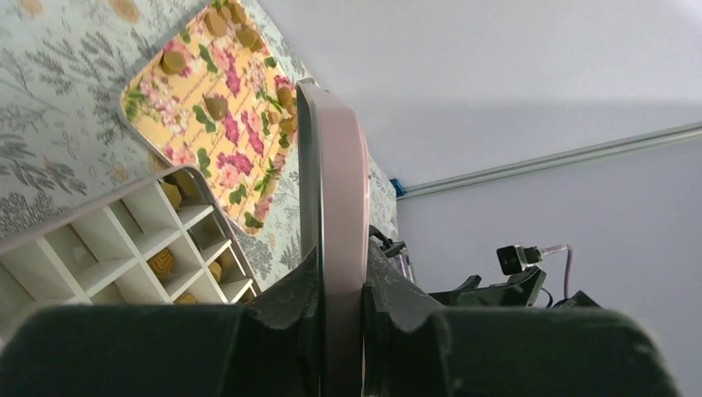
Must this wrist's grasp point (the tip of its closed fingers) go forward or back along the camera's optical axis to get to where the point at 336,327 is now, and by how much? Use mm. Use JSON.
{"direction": "back", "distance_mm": 63}

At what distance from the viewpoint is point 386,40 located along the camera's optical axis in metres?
0.650

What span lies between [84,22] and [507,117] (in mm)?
776

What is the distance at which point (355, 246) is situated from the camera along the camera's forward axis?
0.086m

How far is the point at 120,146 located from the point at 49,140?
5.5 centimetres

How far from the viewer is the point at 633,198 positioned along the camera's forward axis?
0.846 meters

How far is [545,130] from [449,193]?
1.053 ft

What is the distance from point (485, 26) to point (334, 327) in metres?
0.670

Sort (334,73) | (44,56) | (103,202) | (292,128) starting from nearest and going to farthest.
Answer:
1. (103,202)
2. (44,56)
3. (292,128)
4. (334,73)

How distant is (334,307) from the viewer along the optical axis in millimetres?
87

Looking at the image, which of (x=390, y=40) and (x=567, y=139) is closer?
(x=390, y=40)

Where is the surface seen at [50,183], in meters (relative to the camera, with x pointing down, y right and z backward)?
(-0.014, -0.227, -0.264)

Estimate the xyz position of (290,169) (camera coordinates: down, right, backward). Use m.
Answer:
(-0.053, -0.101, -0.573)

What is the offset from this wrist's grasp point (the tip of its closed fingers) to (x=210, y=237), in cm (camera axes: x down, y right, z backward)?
(1.5, -13.1, -18.2)

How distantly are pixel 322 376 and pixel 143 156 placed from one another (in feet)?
1.080

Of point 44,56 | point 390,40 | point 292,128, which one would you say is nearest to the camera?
point 44,56

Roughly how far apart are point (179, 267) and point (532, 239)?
86.7 cm

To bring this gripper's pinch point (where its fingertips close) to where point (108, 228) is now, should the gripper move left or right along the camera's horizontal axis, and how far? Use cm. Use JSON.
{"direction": "left", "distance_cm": 16.9}

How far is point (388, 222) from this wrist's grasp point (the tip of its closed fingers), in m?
0.834

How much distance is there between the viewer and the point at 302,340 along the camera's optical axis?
0.061 m

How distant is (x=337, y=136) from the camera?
0.088m

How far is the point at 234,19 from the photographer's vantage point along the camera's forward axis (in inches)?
19.87

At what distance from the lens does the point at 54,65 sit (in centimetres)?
28.3

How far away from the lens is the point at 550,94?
74.7cm

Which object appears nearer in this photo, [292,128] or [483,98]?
[292,128]

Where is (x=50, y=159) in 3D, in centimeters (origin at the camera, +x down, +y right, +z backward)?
(-3.3, -22.9, -26.7)

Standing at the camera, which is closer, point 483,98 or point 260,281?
point 260,281
